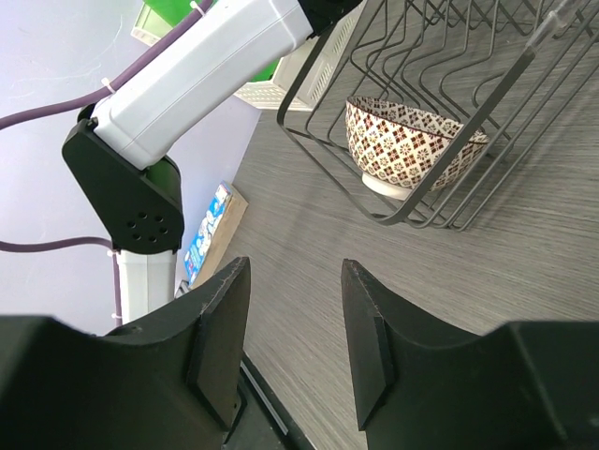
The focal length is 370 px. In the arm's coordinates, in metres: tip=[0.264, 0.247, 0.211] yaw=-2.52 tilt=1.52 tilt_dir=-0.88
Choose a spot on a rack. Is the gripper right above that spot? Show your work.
Rack: pixel (394, 217)
Spot straight below the gripper: (517, 353)
Error right in the picture ~ -0.002 m
Error up in the picture ~ 0.063 m
Picture right, in the arm's axes = (cos(yaw), sin(yaw)) = (cos(-2.52), sin(-2.52)) = (-0.813, -0.582)
Picture up, in the arm's axes = (-sin(yaw), cos(yaw)) = (0.582, -0.813)
Move = error right * picture right + error up * picture up = -0.002 * (-0.813, -0.582) + 0.063 * (0.582, -0.813) = (0.038, -0.050) m
Target = tip + move = (0.264, 0.247) + (0.038, -0.050) = (0.302, 0.197) m
Length of the move = sqrt(0.038**2 + (-0.050)**2) = 0.063 m
Lined up (within 0.02 m)? 0.063 >= 0.02, so no
